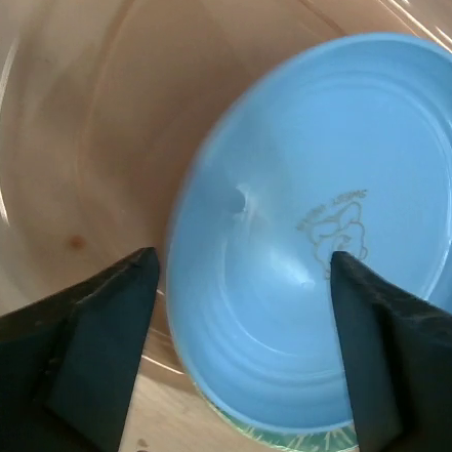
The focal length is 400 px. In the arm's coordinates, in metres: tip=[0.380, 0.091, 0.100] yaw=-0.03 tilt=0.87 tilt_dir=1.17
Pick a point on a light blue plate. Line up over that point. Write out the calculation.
Light blue plate: at (346, 210)
Spot straight below the gripper: (208, 240)
Error right in the image ≈ 0.079 m
Error up in the image ≈ 0.012 m
Image right, in the arm's axes = (cos(yaw), sin(yaw)) = (cos(-0.03), sin(-0.03)) = (1.000, -0.030)
Image up, in the arm's axes = (-sin(yaw), cos(yaw)) = (0.030, 1.000)
Move = error right × image right + error up × image up = 0.079 × (1.000, -0.030) + 0.012 × (0.030, 1.000) = (0.079, 0.010) m
Target = tip + move = (0.380, 0.091) + (0.079, 0.010) = (0.459, 0.101) m
Distance to move = √(0.079² + 0.010²) = 0.080 m
Lined up before the move (within 0.02 m)? 0.080 ≥ 0.02, so no
